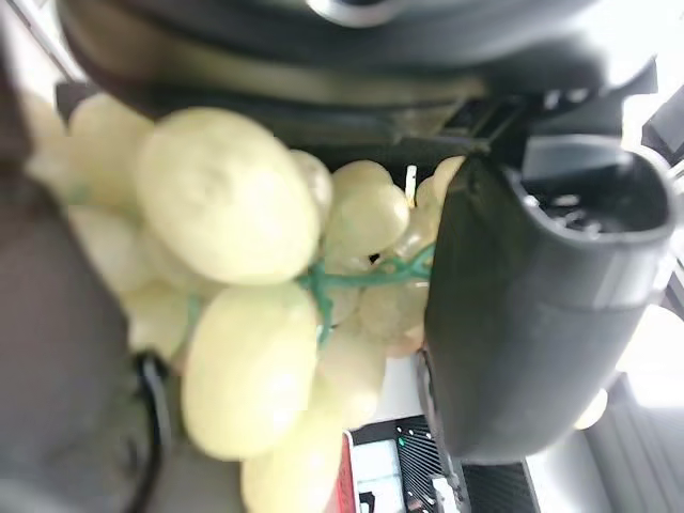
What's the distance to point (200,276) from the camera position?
Depth: 0.071 m.
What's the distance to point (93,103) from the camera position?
Depth: 0.067 m.
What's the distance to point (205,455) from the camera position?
Depth: 0.063 m.
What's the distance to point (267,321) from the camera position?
Depth: 0.061 m.
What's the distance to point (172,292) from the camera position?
Depth: 0.075 m.
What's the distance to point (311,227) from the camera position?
Depth: 0.064 m.
